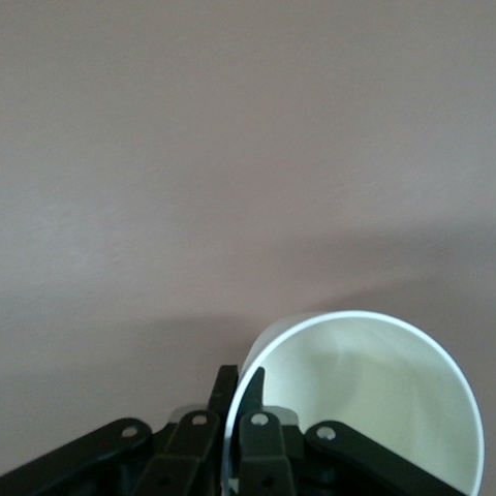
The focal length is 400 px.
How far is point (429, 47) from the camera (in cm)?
25.7
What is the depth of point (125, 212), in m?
0.249
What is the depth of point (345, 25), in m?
0.254
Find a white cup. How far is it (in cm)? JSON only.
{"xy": [366, 371], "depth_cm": 18.8}
